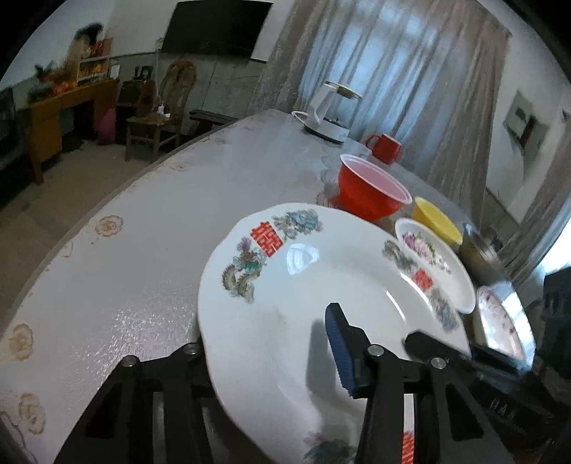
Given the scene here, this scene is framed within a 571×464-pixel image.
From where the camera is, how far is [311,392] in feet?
0.333

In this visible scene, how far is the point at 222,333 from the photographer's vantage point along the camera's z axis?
0.084 metres

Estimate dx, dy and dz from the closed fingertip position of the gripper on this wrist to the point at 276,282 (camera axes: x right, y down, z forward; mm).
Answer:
(-5, -14, 6)

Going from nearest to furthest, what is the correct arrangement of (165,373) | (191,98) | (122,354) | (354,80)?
1. (165,373)
2. (122,354)
3. (354,80)
4. (191,98)

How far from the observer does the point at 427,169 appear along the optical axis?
1508 mm

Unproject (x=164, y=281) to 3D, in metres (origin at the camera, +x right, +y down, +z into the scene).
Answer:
(-0.078, 0.021, 0.128)

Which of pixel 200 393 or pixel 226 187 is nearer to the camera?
pixel 200 393

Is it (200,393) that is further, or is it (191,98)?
(191,98)

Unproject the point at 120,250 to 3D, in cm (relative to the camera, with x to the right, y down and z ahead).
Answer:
(-12.0, 0.1, 12.9)

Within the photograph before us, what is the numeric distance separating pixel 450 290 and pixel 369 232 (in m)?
0.170

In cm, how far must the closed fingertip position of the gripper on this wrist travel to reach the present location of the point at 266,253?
3.4

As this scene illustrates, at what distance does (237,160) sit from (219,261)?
0.706ft

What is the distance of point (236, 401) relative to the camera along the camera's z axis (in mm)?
61

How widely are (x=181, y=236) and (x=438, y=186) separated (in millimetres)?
2035

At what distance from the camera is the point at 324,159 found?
0.412m

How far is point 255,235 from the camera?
0.442ft

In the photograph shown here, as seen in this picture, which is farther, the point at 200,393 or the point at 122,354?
the point at 122,354

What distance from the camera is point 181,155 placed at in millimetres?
248

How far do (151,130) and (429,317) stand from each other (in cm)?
208.5

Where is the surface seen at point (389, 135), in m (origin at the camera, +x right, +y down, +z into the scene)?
(0.899, -0.972, 1.533)

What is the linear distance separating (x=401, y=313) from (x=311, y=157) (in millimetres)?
325

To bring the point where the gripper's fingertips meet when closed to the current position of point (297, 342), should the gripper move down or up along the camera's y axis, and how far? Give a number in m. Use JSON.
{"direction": "down", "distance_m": 0.019}

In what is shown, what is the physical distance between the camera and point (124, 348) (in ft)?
0.290

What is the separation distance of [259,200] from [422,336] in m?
0.198

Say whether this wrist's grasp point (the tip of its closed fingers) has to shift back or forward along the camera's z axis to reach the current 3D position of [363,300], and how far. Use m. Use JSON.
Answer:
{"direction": "forward", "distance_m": 0.031}

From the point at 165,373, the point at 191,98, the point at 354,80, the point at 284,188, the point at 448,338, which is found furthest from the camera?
the point at 191,98

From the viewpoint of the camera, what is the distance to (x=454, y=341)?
126 millimetres
